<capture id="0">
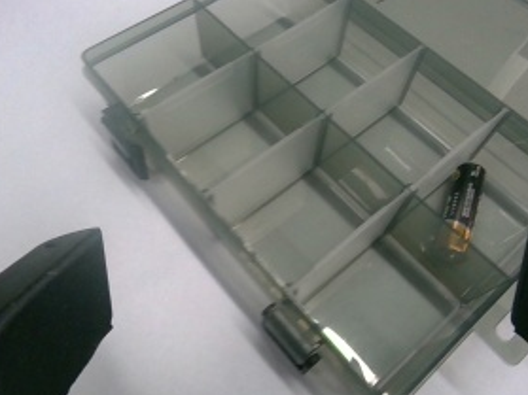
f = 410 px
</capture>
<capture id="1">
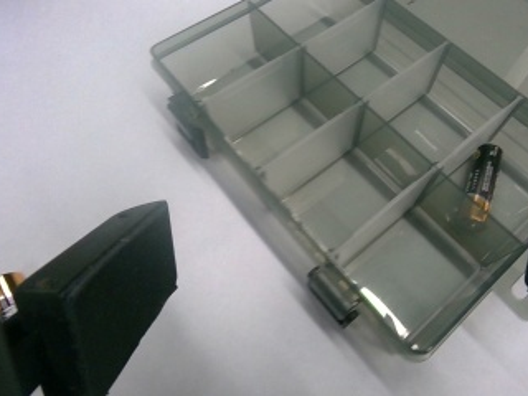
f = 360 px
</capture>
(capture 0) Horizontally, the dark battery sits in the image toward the right.
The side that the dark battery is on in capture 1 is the right.
